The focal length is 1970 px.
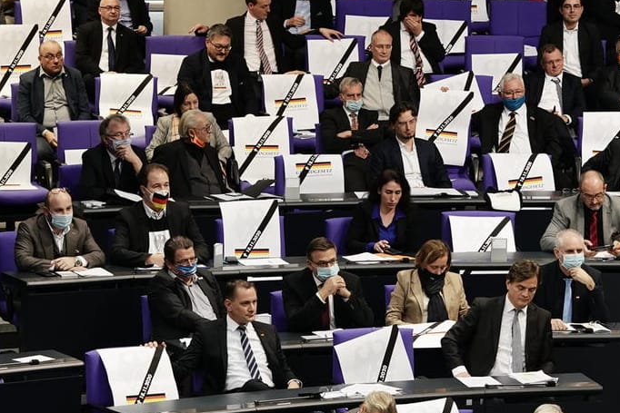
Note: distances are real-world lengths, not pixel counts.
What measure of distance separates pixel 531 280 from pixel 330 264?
45.2 inches

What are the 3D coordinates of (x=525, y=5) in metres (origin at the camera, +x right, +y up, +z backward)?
(1.88, 1.76, -17.30)

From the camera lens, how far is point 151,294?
10.9m

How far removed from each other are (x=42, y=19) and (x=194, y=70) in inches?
65.5

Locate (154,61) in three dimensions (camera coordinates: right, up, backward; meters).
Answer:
(-1.17, 1.09, -14.77)

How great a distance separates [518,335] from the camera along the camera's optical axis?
1086 cm

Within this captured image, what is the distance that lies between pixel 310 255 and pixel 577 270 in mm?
1578

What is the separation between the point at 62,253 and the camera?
38.2 ft

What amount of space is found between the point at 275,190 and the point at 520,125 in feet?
6.64

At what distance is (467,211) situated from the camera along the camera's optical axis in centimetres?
1243

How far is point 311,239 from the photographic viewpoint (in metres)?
12.7

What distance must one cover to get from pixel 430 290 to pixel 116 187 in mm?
2575

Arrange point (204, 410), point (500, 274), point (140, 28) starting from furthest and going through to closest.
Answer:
point (140, 28) > point (500, 274) > point (204, 410)

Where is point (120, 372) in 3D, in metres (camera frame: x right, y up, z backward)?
(-0.98, -0.86, -10.10)

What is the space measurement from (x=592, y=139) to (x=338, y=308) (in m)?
3.31

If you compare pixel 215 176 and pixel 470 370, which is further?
pixel 215 176

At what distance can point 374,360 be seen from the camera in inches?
413

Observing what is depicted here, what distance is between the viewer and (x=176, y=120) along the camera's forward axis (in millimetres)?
13285

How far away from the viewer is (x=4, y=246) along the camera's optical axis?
11703mm

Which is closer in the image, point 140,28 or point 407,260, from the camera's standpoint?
point 407,260

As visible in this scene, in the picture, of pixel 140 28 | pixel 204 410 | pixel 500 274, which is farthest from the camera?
pixel 140 28

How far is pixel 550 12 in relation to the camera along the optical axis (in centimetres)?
1792

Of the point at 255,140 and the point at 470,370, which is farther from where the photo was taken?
the point at 255,140
